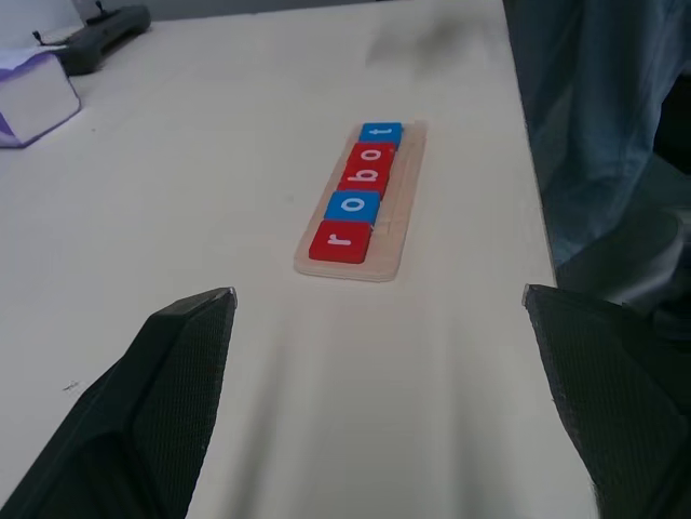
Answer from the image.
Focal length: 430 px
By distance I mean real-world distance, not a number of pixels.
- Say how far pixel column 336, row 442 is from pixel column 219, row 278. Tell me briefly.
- Close to 12.1 cm.
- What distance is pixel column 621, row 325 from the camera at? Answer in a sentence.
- The camera is 7.4 cm from pixel column 621, row 325.
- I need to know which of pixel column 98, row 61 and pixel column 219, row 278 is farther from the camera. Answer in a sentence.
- It would be pixel column 98, row 61.
